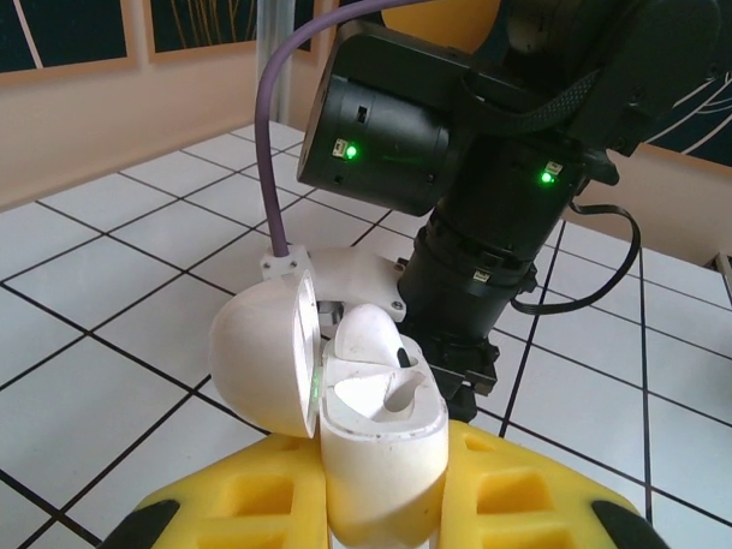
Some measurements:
Q: The surface at <686, 25> from the rounded white form near <366, 334>, distance? No need to be exact.
A: 15 centimetres
Q: Estimate how far from the lens the rounded white form near <366, 334> is. No need to be exact.
A: 9 centimetres
Q: Need depth of the surface at <505, 443> from the camera. No need to be exact.
A: 8 centimetres
Q: camera to the surface at <28, 377> distance pls
No need to be exact.
A: 31 centimetres
Q: I'm wondering how far the surface at <349, 179> is from the surface at <76, 82>. No need to be exact.
A: 49 centimetres
Q: I'd like the distance from the camera to the surface at <712, 514>. No need to be exact.
A: 31 centimetres
